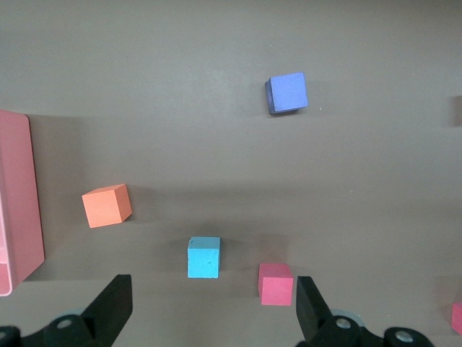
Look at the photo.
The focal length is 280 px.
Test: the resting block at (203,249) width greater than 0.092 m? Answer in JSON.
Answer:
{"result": false}
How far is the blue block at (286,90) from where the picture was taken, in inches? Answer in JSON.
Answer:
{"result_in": 18.8}
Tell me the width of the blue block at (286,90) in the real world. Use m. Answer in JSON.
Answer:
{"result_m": 0.067}
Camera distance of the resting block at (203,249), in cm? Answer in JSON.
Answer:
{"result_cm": 51.3}
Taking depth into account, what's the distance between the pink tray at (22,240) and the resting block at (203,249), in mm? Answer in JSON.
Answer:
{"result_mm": 323}
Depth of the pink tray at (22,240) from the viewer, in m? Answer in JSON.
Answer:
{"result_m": 0.495}
